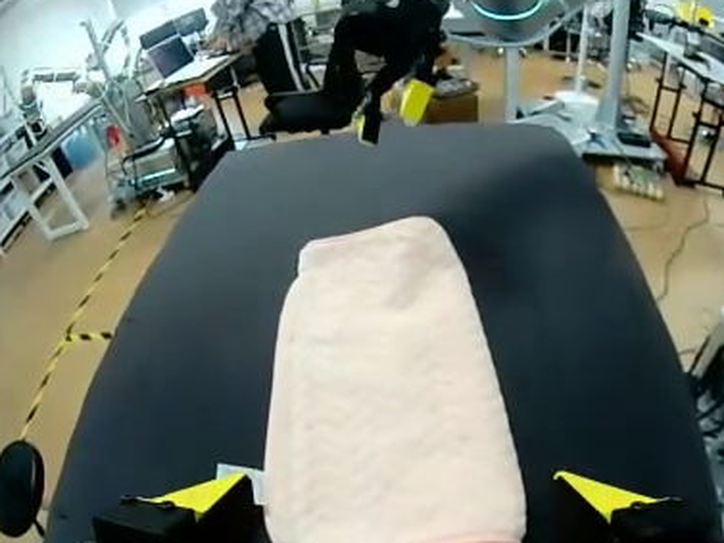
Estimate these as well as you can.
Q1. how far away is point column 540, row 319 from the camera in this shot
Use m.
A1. About 0.378 meters

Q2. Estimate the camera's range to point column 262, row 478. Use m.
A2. About 0.299 meters

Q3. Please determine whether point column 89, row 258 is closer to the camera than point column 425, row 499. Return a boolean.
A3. False

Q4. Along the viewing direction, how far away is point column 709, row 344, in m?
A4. About 0.785 meters

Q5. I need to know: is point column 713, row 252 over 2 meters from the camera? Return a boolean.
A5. False

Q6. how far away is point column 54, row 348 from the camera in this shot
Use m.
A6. About 1.550 meters

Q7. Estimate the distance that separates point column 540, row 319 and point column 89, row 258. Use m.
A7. About 2.455 meters

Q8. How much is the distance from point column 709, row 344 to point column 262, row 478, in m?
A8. About 1.125 meters

